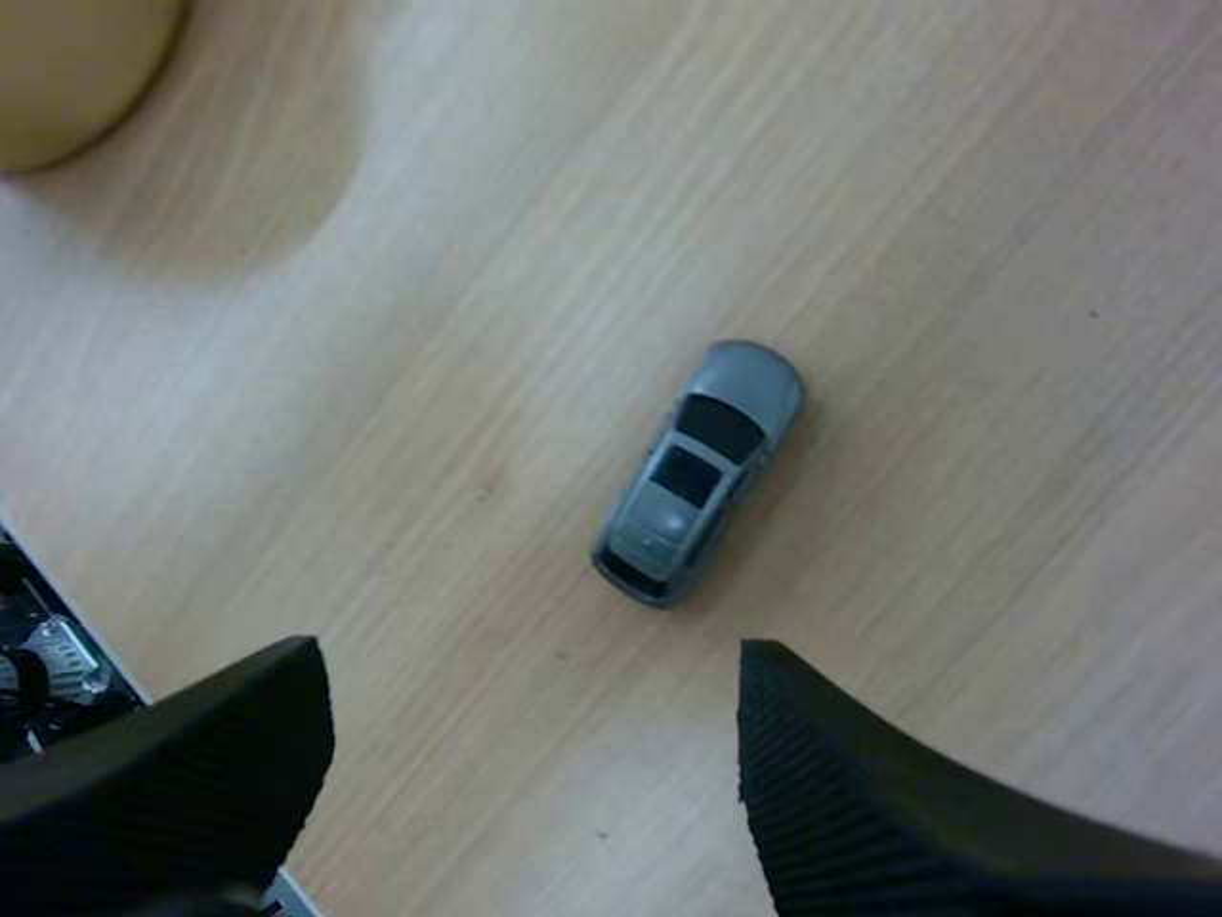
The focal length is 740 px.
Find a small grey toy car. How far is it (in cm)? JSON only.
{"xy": [701, 470], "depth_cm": 16.7}
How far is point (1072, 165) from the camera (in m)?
0.174
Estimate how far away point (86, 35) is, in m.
0.221
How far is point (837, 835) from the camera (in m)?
0.077
